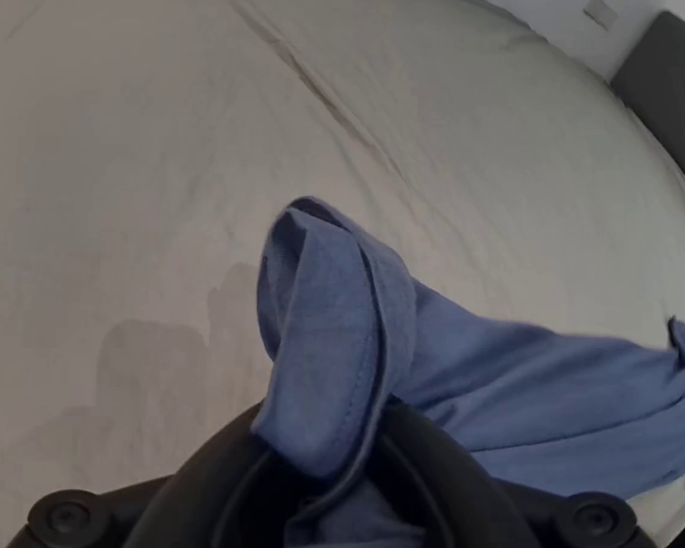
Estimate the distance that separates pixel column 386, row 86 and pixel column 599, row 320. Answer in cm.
Roughly 31.7cm.
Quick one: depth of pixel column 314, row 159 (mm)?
Somewhere near 237mm.
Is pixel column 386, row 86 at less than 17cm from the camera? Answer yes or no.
No.
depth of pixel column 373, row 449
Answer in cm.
The camera is 7.9cm from pixel column 373, row 449.
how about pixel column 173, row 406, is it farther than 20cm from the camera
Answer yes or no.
No.
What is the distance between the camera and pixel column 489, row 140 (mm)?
About 339mm from the camera.
